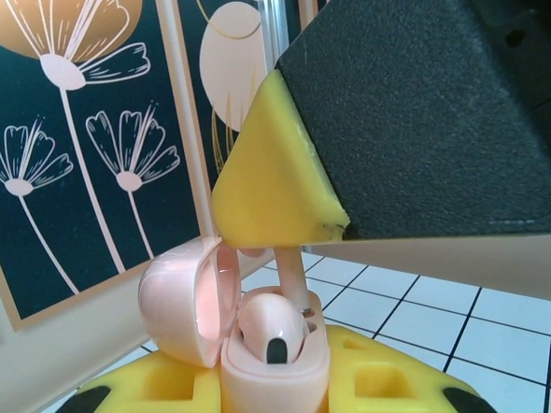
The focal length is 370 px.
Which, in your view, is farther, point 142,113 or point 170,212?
point 170,212

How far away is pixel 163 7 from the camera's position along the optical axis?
593mm

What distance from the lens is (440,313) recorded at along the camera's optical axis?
557 mm

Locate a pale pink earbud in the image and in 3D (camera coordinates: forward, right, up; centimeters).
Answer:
[271, 328], at (6.3, -0.1, -2.1)

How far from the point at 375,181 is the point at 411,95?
14 mm

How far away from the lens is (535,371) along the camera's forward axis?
429mm

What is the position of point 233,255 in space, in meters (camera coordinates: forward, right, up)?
(0.089, -0.010, -0.012)

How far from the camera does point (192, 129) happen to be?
65.7 cm

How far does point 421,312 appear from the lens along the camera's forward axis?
0.566 meters

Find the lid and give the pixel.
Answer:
[181, 307]

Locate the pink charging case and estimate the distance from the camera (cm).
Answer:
[275,389], 5.8 cm

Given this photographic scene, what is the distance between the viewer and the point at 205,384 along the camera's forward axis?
0.063m

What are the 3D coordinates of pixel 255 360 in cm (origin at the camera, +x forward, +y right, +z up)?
(6.3, -0.3, -2.7)

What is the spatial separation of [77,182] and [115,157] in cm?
6.7

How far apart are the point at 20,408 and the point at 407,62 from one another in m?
0.605

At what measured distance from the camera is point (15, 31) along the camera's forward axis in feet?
1.441

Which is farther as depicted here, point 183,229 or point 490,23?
point 183,229

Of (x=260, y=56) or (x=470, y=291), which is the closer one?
(x=470, y=291)

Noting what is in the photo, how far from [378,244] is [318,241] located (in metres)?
0.749

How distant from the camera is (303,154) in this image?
0.209 feet
